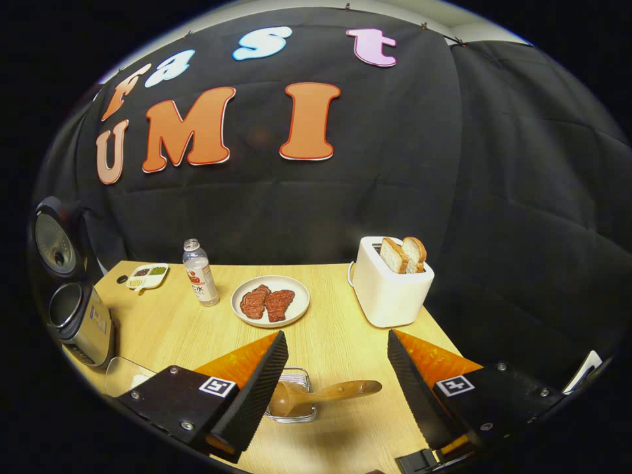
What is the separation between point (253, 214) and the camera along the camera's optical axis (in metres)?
0.67

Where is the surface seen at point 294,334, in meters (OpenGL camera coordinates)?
(-0.050, -0.237, -0.409)

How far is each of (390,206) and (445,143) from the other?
0.36m

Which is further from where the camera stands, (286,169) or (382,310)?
(286,169)

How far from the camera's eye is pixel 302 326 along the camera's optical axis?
1.431 ft

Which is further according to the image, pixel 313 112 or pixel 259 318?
pixel 313 112

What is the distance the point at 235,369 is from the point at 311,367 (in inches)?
12.13

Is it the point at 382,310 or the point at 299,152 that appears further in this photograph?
the point at 299,152

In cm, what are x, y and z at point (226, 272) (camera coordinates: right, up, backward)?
(-30.1, -13.3, -65.1)

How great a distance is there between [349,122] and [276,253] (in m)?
0.55

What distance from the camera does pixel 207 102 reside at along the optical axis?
0.47 metres

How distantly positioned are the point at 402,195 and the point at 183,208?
0.77m

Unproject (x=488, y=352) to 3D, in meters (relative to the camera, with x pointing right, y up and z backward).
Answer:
(0.586, -0.460, -0.436)

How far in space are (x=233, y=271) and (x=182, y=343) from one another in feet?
1.14

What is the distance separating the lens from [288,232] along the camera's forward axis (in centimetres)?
70.9

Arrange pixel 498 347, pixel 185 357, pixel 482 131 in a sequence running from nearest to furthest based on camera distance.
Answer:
pixel 185 357, pixel 498 347, pixel 482 131

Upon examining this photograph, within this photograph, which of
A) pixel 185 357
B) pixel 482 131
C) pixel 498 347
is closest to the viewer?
pixel 185 357

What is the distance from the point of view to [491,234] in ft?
1.67

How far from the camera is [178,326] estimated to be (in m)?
0.39

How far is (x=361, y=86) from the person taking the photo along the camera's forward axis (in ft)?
1.65

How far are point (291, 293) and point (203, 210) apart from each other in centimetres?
43.6

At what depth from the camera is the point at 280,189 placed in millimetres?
645

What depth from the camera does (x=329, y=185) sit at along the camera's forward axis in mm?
653
